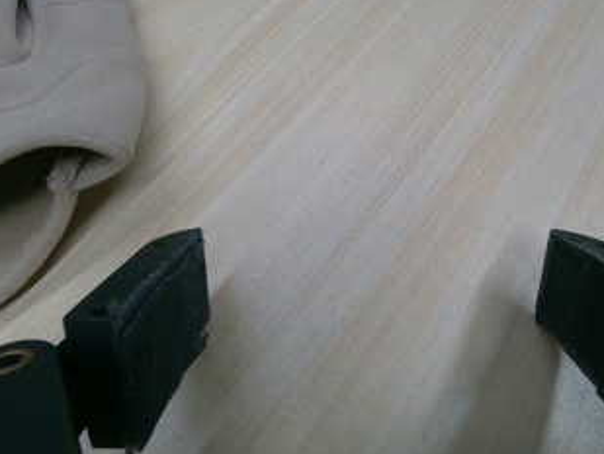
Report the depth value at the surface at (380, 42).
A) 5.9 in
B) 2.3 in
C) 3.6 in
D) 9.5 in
A
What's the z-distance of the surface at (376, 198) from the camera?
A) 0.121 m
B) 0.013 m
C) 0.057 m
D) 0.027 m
A
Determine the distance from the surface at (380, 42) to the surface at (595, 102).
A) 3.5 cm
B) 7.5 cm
B
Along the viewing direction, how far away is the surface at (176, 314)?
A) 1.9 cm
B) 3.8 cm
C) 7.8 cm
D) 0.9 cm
C
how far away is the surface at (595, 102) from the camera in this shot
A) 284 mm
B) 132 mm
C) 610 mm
B
